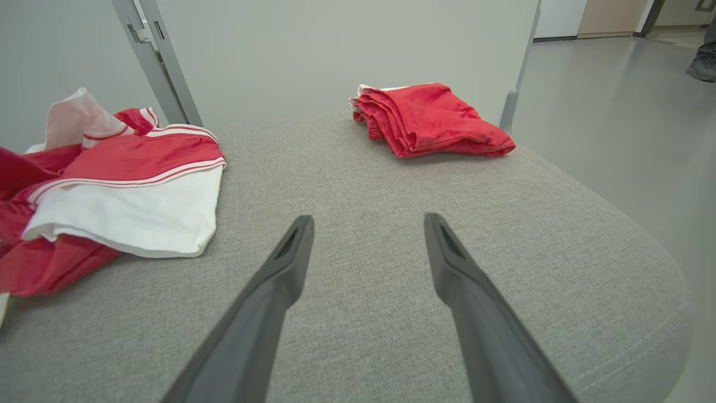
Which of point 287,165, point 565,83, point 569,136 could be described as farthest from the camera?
point 565,83

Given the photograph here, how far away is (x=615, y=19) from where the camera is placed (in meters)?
3.23

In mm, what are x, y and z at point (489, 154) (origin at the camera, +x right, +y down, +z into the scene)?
(156, -53, 324)

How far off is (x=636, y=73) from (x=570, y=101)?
1165mm

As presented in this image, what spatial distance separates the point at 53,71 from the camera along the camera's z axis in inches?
22.37

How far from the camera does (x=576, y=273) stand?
0.20 meters

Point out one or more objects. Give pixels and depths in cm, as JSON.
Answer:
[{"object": "garment", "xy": [128, 168], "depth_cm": 27.6}]

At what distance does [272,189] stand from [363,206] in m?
0.10

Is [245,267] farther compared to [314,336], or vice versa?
[245,267]

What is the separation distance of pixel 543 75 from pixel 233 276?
324.9 centimetres

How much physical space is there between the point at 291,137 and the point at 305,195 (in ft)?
0.44

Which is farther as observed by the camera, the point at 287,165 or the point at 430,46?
the point at 430,46

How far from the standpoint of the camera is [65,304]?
0.611 feet

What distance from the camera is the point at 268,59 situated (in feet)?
2.22

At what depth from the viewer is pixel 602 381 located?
0.15 m

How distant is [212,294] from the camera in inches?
7.60

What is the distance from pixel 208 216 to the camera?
0.787 feet

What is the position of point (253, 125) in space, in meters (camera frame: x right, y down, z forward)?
(-0.156, -0.112, 0.418)
